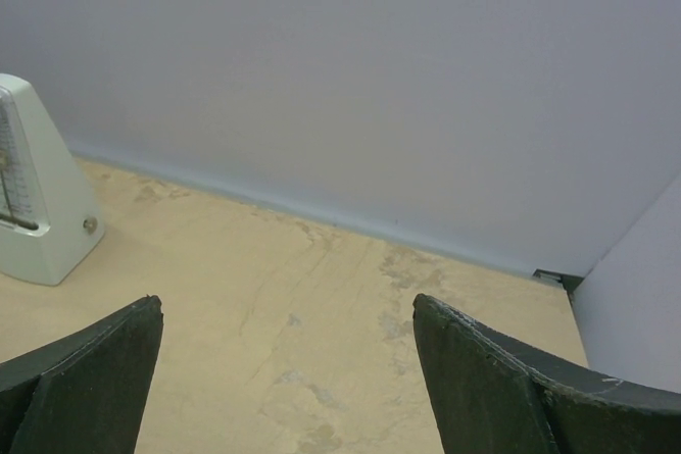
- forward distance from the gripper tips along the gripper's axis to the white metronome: 26cm
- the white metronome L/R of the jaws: left
